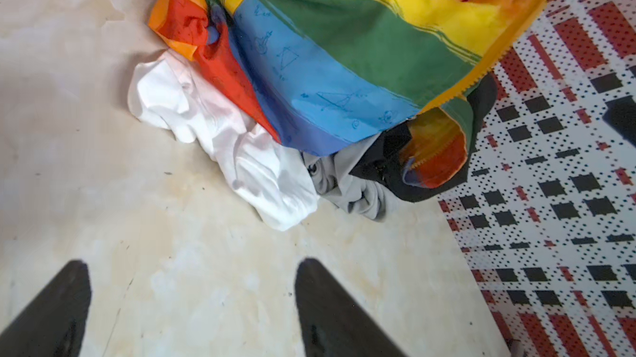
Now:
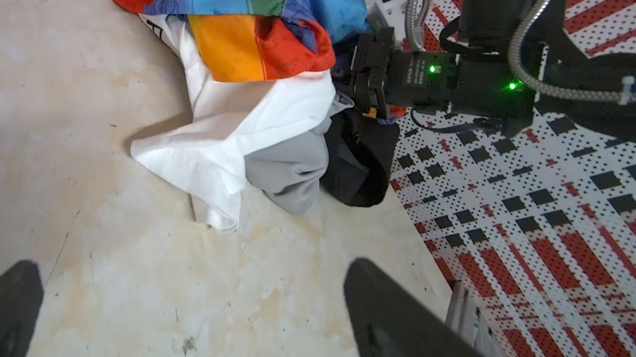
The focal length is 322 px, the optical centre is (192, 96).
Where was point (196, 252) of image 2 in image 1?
[251, 324]
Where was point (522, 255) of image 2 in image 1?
[603, 330]
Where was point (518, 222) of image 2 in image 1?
[605, 294]
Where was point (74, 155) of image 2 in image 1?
[128, 212]
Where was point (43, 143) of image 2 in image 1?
[96, 199]
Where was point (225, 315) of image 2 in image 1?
out of view
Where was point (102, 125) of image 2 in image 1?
[157, 173]
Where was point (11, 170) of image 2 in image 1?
[62, 236]
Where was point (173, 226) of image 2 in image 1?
[227, 294]
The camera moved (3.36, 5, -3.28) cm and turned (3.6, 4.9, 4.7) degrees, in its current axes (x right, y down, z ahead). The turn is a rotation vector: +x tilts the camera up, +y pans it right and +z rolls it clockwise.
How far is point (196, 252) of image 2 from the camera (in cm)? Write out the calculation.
In image 1: (251, 324)
Lens distortion: small, but non-square pixels can throw off triangulation
Depth by eye: about 26.6 cm
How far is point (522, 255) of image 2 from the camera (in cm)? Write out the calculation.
In image 1: (603, 330)
Lens distortion: small, but non-square pixels can throw off triangulation
Depth by eye: about 49.9 cm
